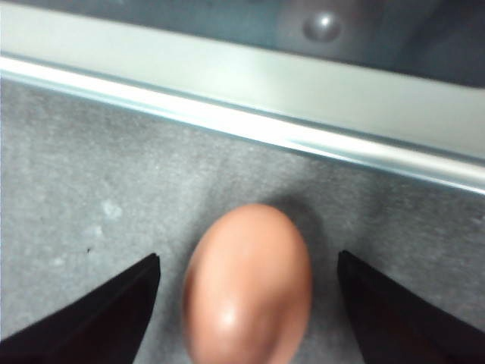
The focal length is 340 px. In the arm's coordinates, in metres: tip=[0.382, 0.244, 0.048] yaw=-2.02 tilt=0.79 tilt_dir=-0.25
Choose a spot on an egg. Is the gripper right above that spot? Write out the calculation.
Egg: pixel (247, 284)
Going straight down, the gripper lands at: (251, 262)
Offset right in the image ~ 0.001 m
Offset up in the image ~ -0.009 m
Image right, in the arm's axes = (cos(yaw), sin(yaw)) = (cos(-2.02), sin(-2.02)) = (-0.434, -0.901)
Image up, in the arm's axes = (-sin(yaw), cos(yaw)) = (0.901, -0.434)
Move = offset right * image right + offset up * image up = 0.001 * (-0.434, -0.901) + (-0.009) * (0.901, -0.434) = (-0.009, 0.003) m
Target = tip + move = (0.382, 0.244) + (-0.009, 0.003) = (0.373, 0.247) m
Distance to move = sqrt((-0.009)**2 + 0.003**2) = 0.009 m
Lined up (within 0.02 m)? 0.009 < 0.02, so yes
